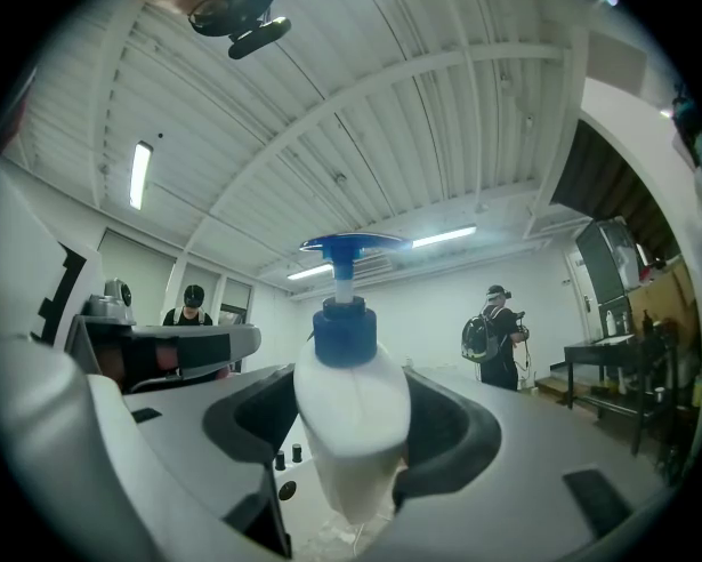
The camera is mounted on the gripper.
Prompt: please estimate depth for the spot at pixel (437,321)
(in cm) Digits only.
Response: 314.4

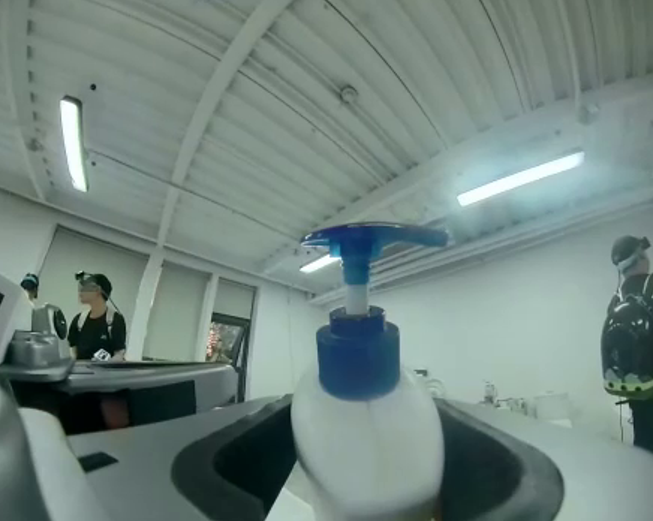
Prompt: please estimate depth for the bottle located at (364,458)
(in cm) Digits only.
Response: 7.1

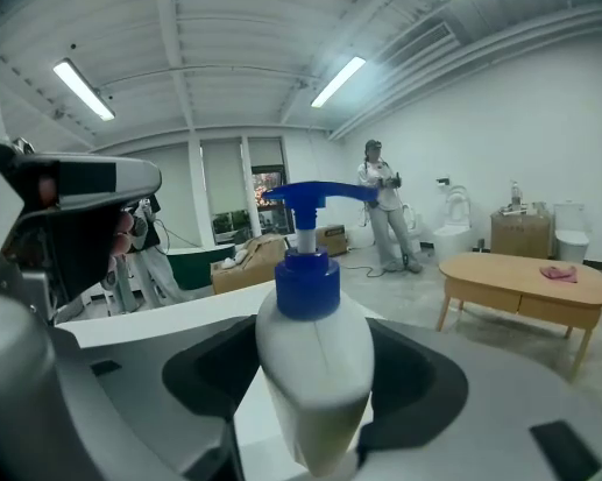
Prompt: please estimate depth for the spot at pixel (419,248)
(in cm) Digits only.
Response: 246.8

